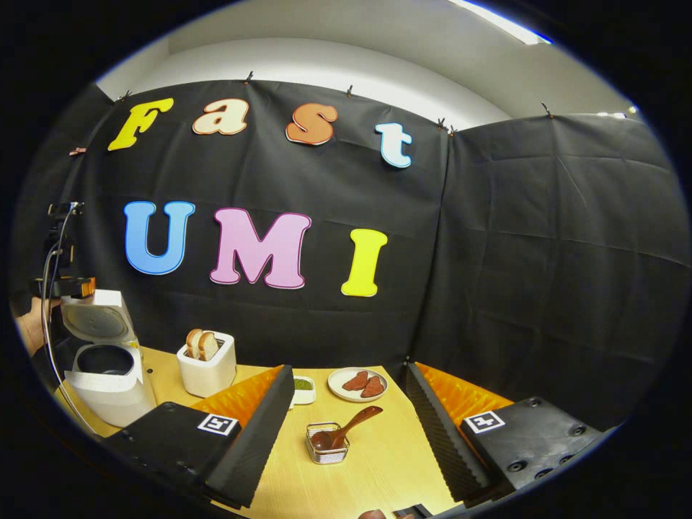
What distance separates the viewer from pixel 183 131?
0.629 m

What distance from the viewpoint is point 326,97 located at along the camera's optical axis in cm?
83.1

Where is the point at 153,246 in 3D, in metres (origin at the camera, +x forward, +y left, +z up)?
(0.652, 0.731, 0.059)

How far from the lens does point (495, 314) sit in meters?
0.731

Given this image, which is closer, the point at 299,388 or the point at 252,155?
the point at 299,388

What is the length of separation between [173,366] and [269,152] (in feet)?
3.181

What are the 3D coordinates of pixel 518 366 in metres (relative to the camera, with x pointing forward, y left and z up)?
(0.573, -0.617, -0.432)

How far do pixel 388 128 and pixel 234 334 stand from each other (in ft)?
4.010

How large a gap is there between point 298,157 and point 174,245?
2.001ft

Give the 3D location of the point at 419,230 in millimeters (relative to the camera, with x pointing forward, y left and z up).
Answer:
(1026, -335, 153)

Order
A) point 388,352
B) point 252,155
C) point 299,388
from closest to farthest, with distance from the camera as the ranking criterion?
point 299,388 → point 252,155 → point 388,352

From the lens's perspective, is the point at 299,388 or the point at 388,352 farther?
the point at 388,352

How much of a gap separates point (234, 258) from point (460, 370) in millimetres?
1035

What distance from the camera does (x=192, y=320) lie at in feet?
2.408

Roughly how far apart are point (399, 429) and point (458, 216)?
0.995 metres

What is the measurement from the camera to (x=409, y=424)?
46.3 centimetres

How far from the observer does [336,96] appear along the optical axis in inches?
33.35

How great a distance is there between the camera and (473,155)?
3.067ft

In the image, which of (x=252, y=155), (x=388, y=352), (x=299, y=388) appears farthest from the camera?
(x=388, y=352)

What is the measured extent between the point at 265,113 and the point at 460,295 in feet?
3.985

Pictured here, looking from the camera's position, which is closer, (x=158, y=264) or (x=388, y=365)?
(x=158, y=264)

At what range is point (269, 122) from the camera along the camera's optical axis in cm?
75.9

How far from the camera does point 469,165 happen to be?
37.66 inches
